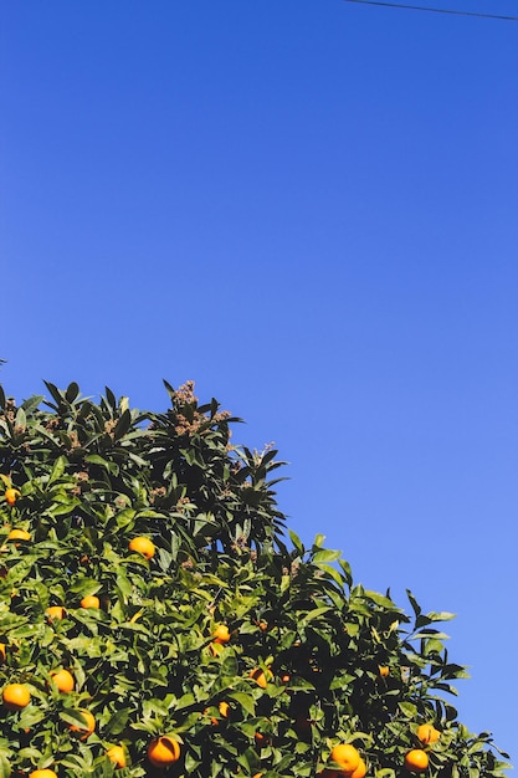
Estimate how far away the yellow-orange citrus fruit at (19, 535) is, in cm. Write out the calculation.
Edge pixels: (7, 536), (31, 536)
Physical span ≈ 11.8 cm
Apparent span = 31 - 7 = 24 px
Focal length ≈ 960 px
Depth = focal length * physical span / apparent span = 960 * 11.8 / 24 = 472.0 cm
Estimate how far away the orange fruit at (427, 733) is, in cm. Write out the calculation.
Edge pixels: (416, 734), (440, 734)
Physical span ≈ 12.1 cm
Apparent span = 440 - 416 = 24 px
Depth = focal length * physical span / apparent span = 960 * 12.1 / 24 = 484.0 cm
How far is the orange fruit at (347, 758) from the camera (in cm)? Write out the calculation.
Edge pixels: (332, 748), (357, 769)
Physical span ≈ 15.4 cm
Apparent span = sqrt((357 - 332)^2 + (769 - 748)^2) = 33 px
Depth = focal length * physical span / apparent span = 960 * 15.4 / 33 = 448.0 cm
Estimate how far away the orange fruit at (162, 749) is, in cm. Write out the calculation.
Edge pixels: (147, 751), (180, 751)
Physical span ≈ 14.8 cm
Apparent span = 180 - 147 = 33 px
Depth = focal length * physical span / apparent span = 960 * 14.8 / 33 = 430.5 cm
